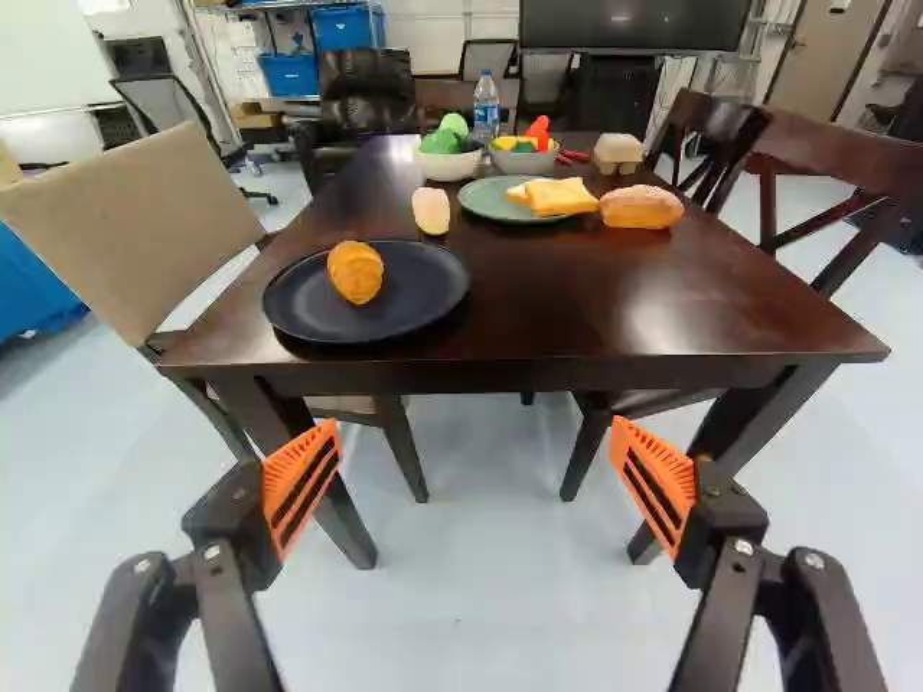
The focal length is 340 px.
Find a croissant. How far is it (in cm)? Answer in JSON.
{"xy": [355, 273], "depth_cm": 40.6}
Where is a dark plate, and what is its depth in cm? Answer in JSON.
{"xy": [421, 291], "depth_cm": 43.3}
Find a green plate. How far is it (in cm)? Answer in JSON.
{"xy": [495, 206], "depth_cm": 65.5}
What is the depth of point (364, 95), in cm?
255.2
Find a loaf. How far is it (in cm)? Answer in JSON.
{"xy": [641, 209], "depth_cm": 56.5}
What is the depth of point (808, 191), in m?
2.867
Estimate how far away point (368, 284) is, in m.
0.413
